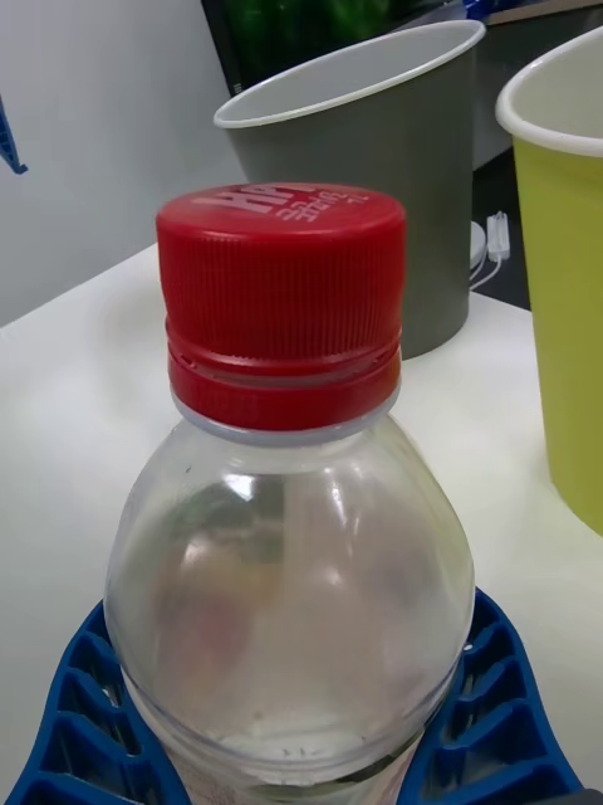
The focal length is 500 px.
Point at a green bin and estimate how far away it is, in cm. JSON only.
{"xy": [559, 253], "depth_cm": 19.0}
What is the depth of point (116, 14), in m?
1.418
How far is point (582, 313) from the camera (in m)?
0.199
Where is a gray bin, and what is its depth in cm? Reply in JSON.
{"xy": [377, 152], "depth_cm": 32.5}
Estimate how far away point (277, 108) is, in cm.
45.6
